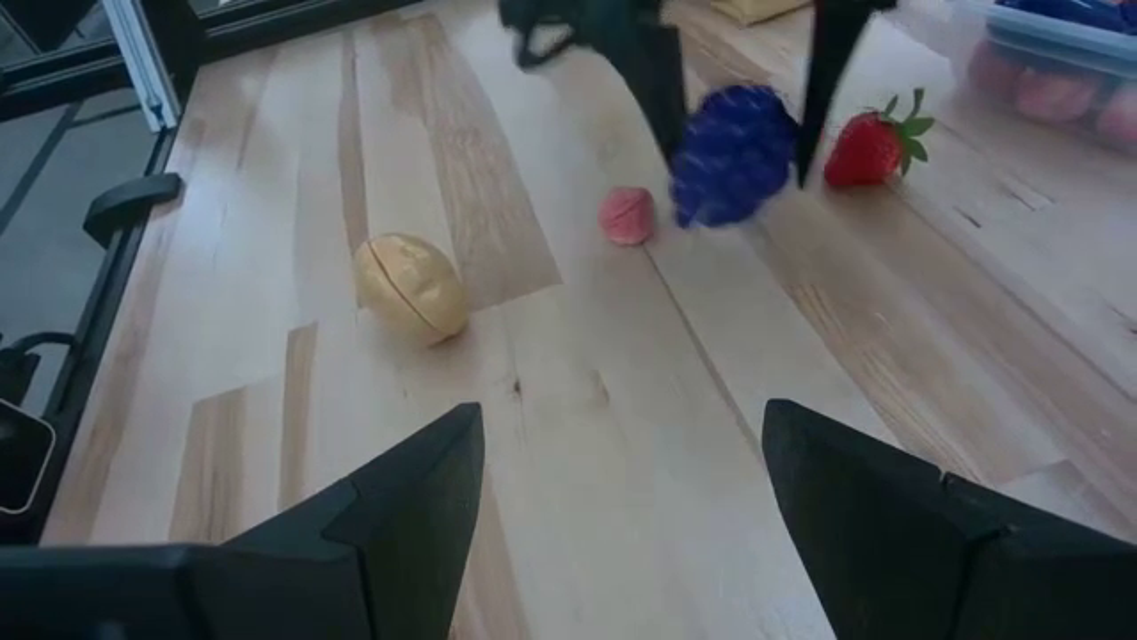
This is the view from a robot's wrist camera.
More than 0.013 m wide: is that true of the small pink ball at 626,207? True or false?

true

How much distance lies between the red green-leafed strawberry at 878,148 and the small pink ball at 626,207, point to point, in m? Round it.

0.12 m

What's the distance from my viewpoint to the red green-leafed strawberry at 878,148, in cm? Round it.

27 cm

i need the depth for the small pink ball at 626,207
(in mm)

271 mm

